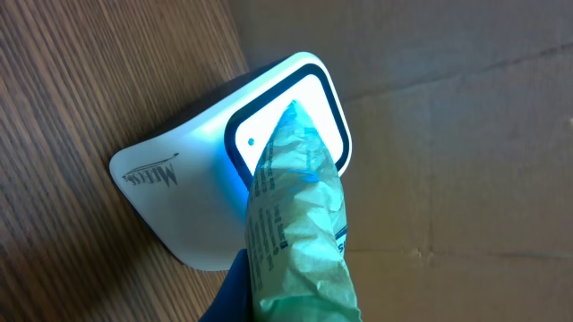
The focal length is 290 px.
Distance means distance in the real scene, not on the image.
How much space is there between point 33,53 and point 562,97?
0.283m

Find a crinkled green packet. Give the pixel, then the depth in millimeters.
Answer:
(300, 224), 70 millimeters

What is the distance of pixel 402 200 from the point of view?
244mm

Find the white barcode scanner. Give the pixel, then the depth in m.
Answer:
[179,188], 0.141 m

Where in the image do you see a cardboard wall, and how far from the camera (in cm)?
[448, 134], 21.1 cm

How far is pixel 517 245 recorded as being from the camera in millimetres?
211

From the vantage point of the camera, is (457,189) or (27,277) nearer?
(27,277)

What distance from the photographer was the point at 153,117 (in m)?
0.173

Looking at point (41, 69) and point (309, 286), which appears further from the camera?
point (41, 69)

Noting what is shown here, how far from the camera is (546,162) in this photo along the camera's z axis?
18.7 centimetres

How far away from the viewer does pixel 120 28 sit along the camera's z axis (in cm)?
16.4

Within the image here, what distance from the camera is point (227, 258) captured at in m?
0.163

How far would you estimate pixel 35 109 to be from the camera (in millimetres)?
127

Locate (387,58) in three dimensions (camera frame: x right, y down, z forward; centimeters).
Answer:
(7.7, -7.5, 21.5)

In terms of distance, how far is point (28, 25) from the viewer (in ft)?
0.423

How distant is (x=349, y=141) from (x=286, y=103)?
0.065 meters

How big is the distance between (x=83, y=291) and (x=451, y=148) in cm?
24.0

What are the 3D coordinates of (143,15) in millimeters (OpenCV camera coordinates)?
(-86, -88, 177)

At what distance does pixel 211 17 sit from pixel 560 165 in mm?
263
